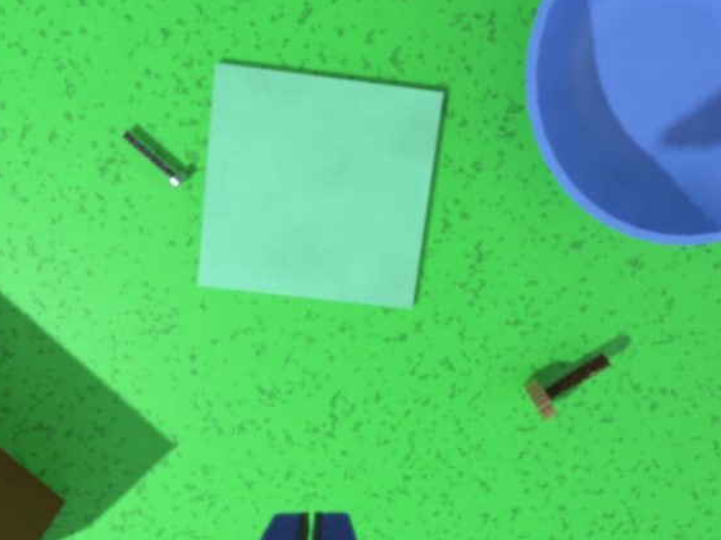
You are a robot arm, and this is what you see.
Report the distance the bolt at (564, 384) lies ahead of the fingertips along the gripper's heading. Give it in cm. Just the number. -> 10.6
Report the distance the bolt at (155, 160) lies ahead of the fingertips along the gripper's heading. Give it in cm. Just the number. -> 10.5
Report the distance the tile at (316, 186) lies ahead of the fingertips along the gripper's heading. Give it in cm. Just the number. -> 10.9
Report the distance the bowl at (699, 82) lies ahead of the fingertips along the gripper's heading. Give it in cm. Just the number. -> 11.2
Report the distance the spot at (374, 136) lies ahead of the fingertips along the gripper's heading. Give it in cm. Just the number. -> 10.9
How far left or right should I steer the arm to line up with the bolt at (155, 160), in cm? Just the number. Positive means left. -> 5.6
